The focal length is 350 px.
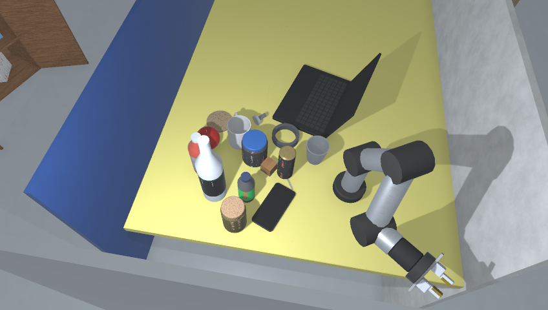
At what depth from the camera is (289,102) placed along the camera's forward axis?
1.340 metres

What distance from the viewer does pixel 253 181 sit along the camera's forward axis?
106.3 centimetres

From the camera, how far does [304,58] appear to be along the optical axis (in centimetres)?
148.2

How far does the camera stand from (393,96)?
1.393 meters

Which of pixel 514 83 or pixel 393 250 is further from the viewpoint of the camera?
pixel 514 83

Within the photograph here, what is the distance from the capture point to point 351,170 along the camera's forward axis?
1.004 meters

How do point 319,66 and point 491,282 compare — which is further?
point 319,66

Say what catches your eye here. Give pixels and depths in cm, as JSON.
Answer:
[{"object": "block", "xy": [269, 166], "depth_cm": 116.0}, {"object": "laptop", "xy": [322, 99], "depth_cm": 135.4}, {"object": "jar", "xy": [233, 214], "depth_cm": 98.0}, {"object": "coaster", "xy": [218, 120], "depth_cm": 129.2}]

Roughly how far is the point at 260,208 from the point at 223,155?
0.775 ft

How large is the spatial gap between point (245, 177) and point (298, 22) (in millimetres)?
901

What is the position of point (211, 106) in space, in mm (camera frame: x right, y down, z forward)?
(-235, -181, 1328)

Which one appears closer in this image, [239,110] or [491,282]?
[491,282]

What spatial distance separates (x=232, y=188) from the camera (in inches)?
45.57

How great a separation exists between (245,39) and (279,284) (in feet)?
4.174

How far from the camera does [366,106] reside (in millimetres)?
1362

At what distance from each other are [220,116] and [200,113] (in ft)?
0.261

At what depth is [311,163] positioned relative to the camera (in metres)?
1.216

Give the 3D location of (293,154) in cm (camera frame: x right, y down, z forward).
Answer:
(5.8, -0.3, 107.8)
